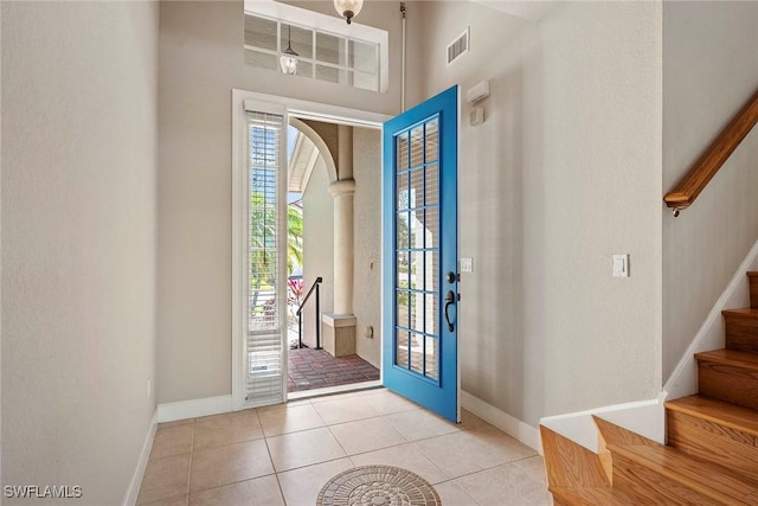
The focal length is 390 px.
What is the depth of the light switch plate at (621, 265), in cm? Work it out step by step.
Edges: (620, 254), (620, 277)
True size ≈ 11.9 cm
Size in the image = 277 - 254 = 23 px
Distance = focal length * true size / size in the image = 390 * 11.9 / 23 = 201.8 cm
